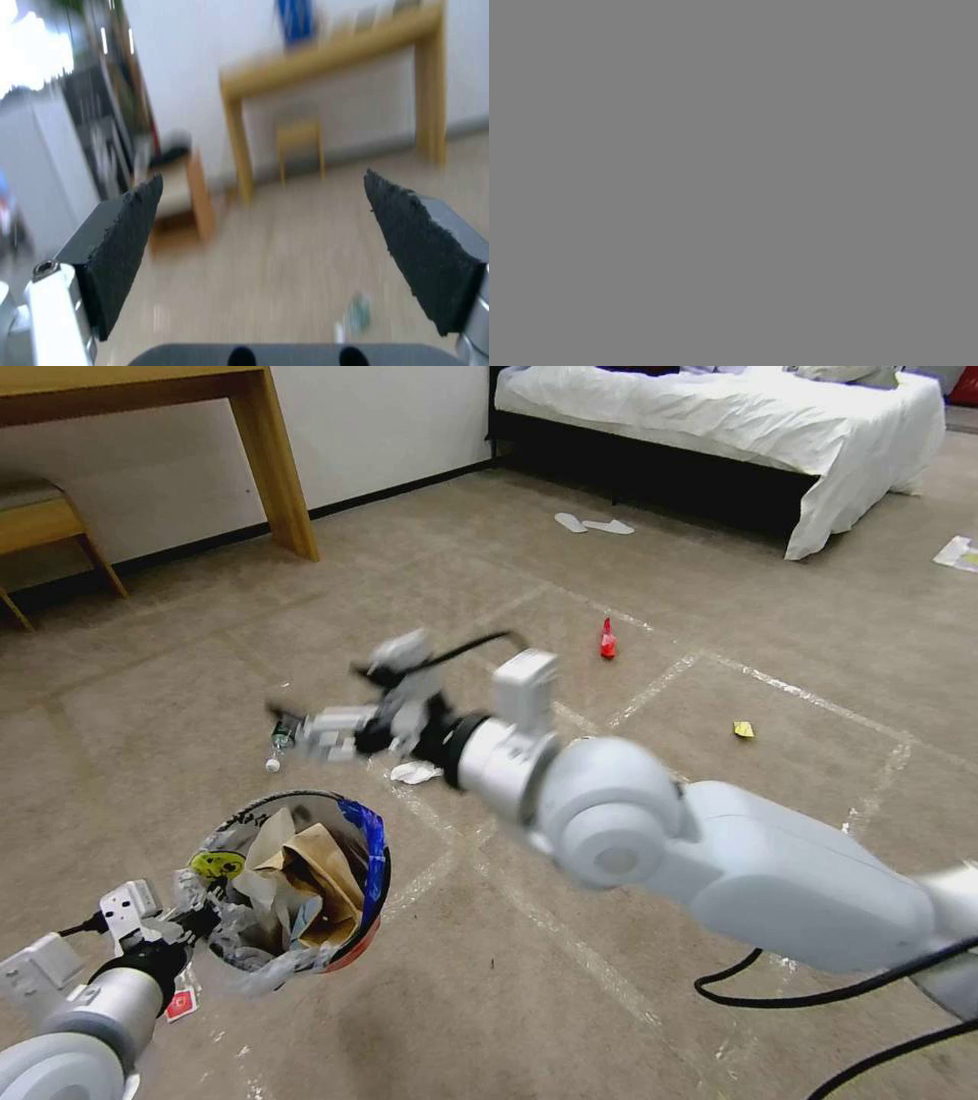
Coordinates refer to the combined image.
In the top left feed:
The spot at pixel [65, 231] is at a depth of 78.7in.
